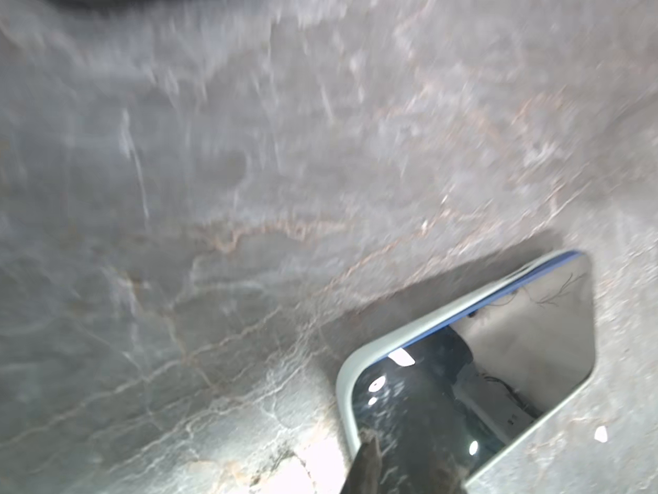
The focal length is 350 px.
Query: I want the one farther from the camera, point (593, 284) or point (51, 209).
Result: point (593, 284)
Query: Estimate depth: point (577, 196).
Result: ~0.182 meters
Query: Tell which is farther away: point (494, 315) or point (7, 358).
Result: point (494, 315)
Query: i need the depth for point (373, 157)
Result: ~0.140 meters
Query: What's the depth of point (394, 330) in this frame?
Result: ~0.141 meters
